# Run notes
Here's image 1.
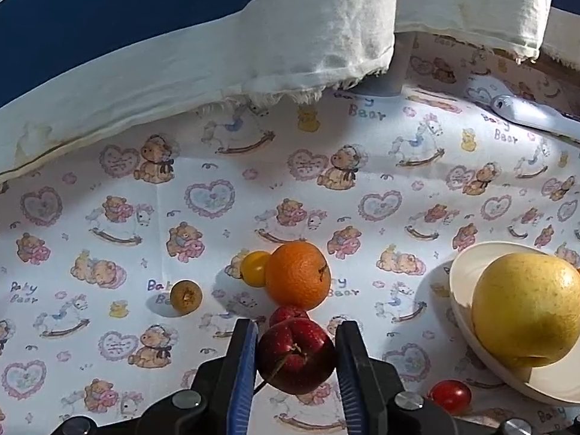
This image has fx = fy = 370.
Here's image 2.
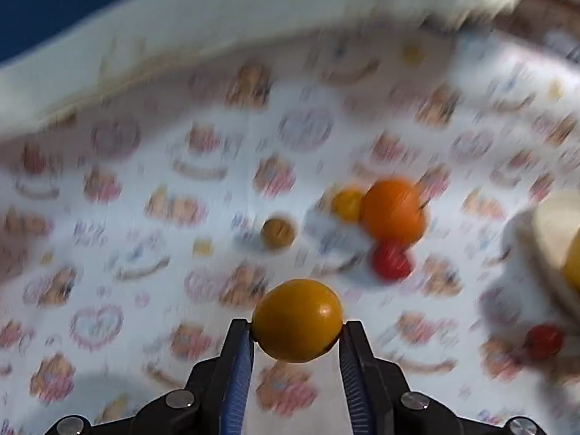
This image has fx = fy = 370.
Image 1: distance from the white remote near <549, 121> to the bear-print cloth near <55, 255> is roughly 0.451 metres
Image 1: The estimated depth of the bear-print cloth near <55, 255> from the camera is 0.257 metres.
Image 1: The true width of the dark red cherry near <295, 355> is 0.026 metres.
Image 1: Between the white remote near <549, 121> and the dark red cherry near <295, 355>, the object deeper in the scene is the white remote.
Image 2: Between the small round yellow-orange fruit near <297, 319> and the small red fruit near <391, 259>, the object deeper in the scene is the small red fruit.
